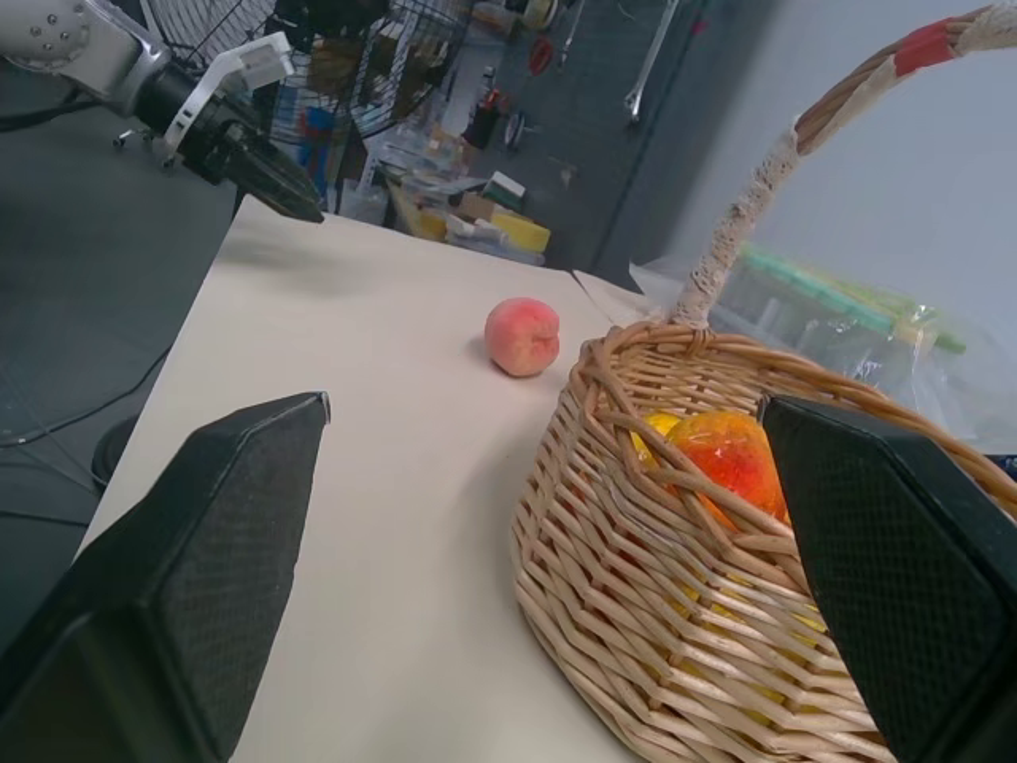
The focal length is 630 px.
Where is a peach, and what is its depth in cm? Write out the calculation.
Position in the image: (520, 329)
Edges: (522, 298), (522, 375)
Apparent span = 375 - 298 = 77 px
Real span ≈ 5.6 cm
Distance = focal length · real span / apparent span = 630 · 5.6 / 77 = 45.8 cm
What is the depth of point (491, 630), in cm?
24.2
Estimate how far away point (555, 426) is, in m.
0.251
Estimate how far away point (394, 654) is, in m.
0.219
